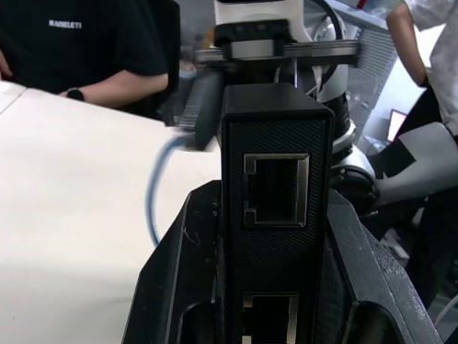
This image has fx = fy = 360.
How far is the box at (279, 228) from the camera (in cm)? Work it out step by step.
Real size ≈ 2.0 cm
Edge pixels: (223, 228), (325, 228)
Apparent size = 325 − 223 = 102 px
Depth = focal length × real size / apparent size = 360 × 2.0 / 102 = 7.1 cm
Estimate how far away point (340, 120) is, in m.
0.298
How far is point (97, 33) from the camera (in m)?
0.863
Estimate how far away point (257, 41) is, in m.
0.166
